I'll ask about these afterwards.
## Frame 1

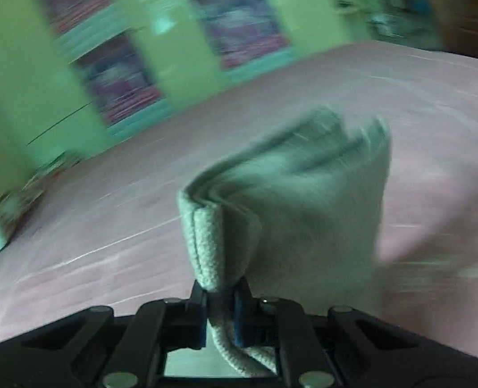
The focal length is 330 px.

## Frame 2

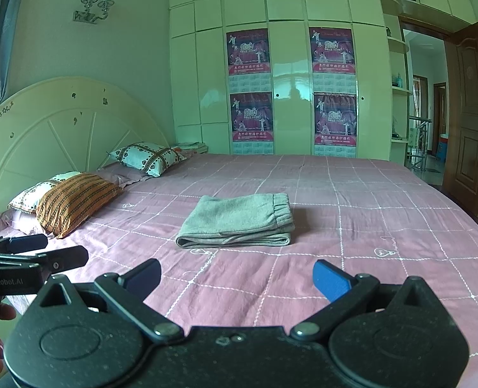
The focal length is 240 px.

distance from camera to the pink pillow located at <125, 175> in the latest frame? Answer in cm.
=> 118.9 cm
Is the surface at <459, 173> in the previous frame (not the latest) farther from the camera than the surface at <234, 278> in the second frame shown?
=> nope
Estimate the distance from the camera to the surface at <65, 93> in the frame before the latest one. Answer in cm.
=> 173.1 cm
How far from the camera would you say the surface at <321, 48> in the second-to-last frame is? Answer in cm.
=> 175.8 cm
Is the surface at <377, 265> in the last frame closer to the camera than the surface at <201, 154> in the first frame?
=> yep
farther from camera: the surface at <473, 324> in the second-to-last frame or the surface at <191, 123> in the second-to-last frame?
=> the surface at <191, 123> in the second-to-last frame
